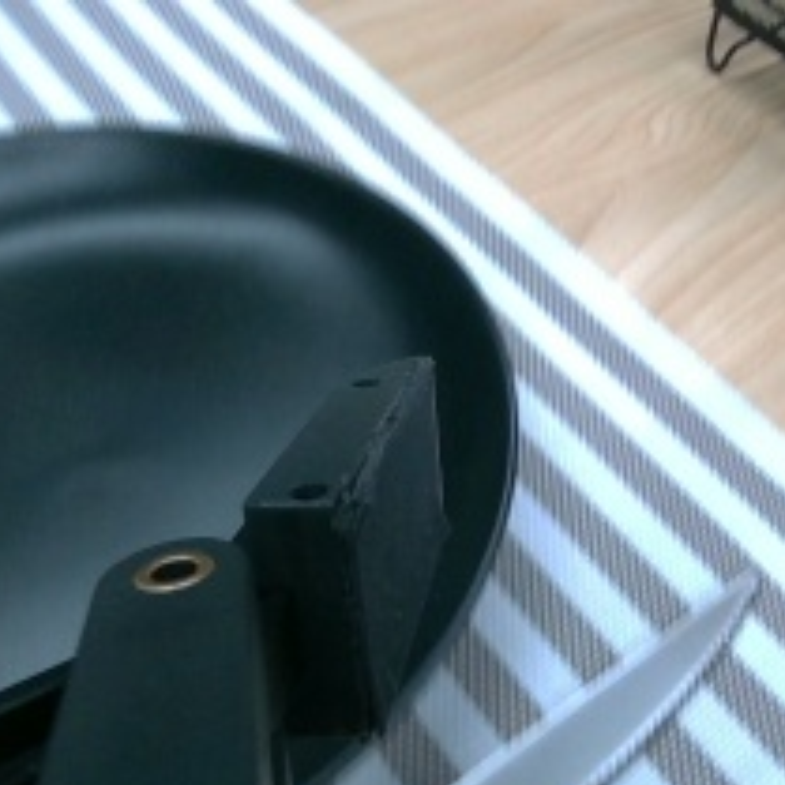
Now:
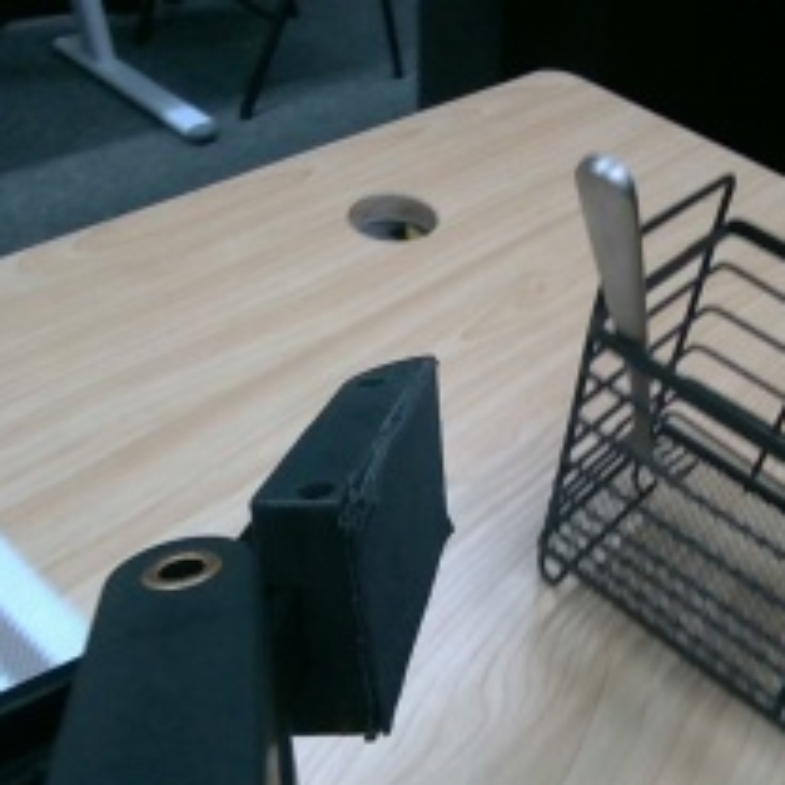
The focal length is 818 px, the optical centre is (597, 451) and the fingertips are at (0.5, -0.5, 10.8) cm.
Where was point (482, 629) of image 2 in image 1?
[650, 89]
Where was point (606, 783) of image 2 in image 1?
[750, 194]
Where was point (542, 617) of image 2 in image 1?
[704, 91]
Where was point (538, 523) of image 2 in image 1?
[704, 32]
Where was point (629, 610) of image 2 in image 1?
out of view
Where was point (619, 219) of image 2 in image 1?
out of view
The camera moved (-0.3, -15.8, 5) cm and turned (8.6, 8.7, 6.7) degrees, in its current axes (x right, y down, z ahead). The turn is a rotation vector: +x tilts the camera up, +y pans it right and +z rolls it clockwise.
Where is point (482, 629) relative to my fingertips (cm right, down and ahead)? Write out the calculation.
In image 1: (650, 89)
Lens distortion: small
With the camera's turn undone = (650, 89) rotated by (-8.6, -8.7, -6.7) degrees = (492, 230)
Disparity in y = 230 - 629 = -399 px
Pixels from centre = 230 - 451 = -221 px
Depth = (focal length * move down - pixels from centre * move ahead) / disparity = (818 * (-15.8) - (-221) * 5) / (-399) = (-12924.4 - (-1105)) / (-399) = -11819.4 / (-399) = 29.6 cm
Right of the camera = (x - centre x) * depth / focal length = (482 - 597) * 29.6 / 818 = -4.2 cm
Down from the camera = (y - centre y) * depth / focal length = (629 - 451) * 29.6 / 818 = 6.4 cm
Offset = (right, down, depth) - fingertips = (-4.2, 6.4, 29.6) - (0.5, -0.5, 10.8) = (-4.7, 6.9, 18.8) cm
Is that point where the fingertips would close? no
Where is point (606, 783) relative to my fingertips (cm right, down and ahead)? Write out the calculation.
In image 1: (750, 194)
Lens distortion: small
With the camera's turn undone = (750, 194) rotated by (-8.6, -8.7, -6.7) degrees = (599, 318)
Disparity in y = 318 - 783 = -465 px
Pixels from centre = 318 - 451 = -133 px
Depth = (focal length * move down - pixels from centre * move ahead) / disparity = (818 * (-15.8) - (-133) * 5) / (-465) = (-12924.4 - (-665)) / (-465) = -12259.4 / (-465) = 26.4 cm
Right of the camera = (x - centre x) * depth / focal length = (606 - 597) * 26.4 / 818 = 0.3 cm
Down from the camera = (y - centre y) * depth / focal length = (783 - 451) * 26.4 / 818 = 10.7 cm
Offset = (right, down, depth) - fingertips = (0.3, 10.7, 26.4) - (0.5, -0.5, 10.8) = (-0.2, 11.2, 15.6) cm
Is that point where the fingertips would close? no
